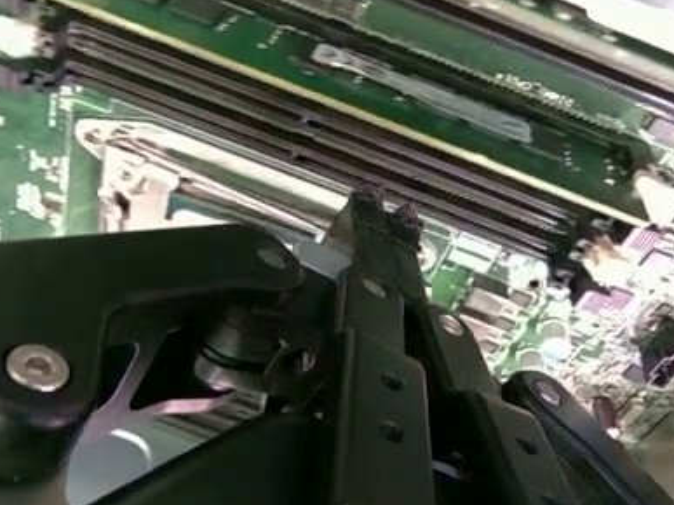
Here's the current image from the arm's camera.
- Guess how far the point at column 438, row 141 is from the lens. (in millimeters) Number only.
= 133
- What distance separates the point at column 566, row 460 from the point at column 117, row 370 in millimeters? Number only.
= 70
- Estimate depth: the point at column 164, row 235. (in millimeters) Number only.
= 102
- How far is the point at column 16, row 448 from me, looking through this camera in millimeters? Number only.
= 66
